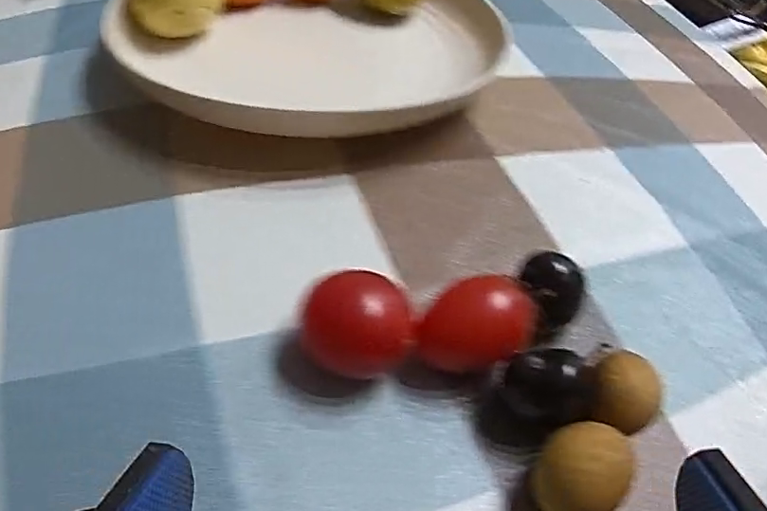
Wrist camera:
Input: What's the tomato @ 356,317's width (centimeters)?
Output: ~2.9 centimeters.
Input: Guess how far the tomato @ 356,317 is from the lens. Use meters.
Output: ~0.147 meters.
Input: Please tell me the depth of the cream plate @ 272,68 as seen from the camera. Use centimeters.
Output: ~25.0 centimeters.
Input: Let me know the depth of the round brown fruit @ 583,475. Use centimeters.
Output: ~13.4 centimeters.
